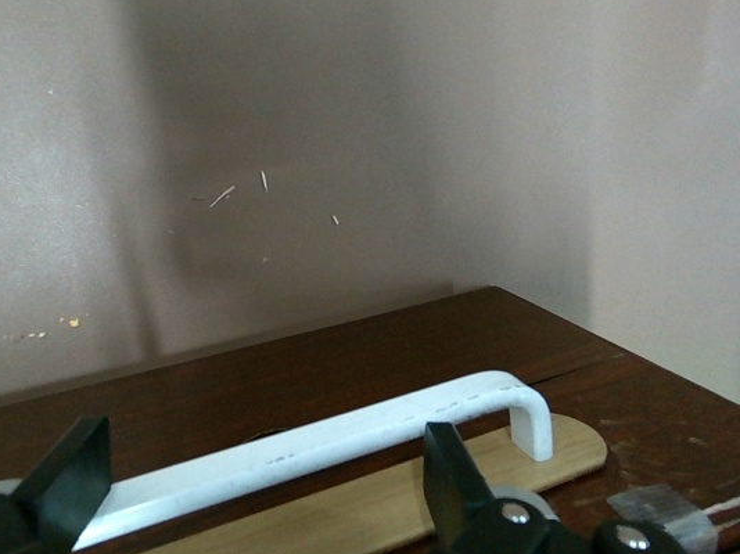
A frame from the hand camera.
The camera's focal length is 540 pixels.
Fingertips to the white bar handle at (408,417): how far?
0.043 meters
